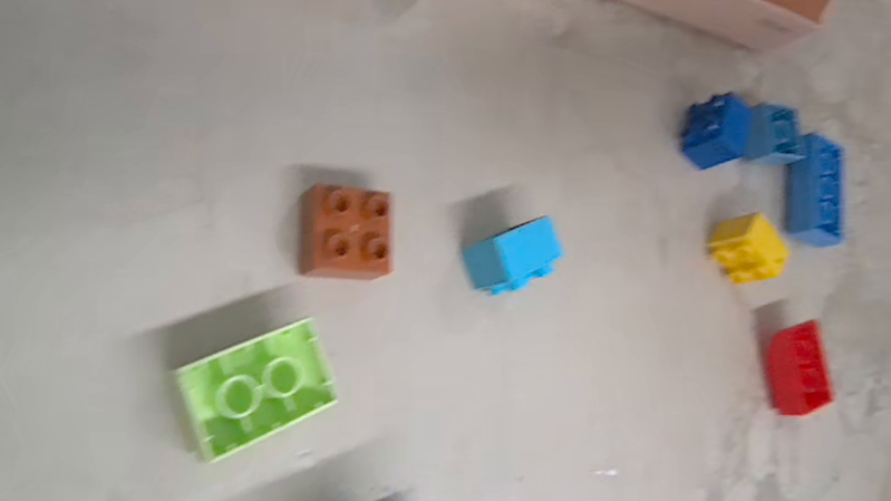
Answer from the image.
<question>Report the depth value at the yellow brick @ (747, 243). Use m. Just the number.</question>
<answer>0.420</answer>
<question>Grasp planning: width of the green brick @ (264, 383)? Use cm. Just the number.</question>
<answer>3.0</answer>
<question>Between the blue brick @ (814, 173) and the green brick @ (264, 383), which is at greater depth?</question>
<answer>blue brick</answer>
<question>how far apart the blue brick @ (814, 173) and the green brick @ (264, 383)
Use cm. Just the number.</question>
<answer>35.3</answer>
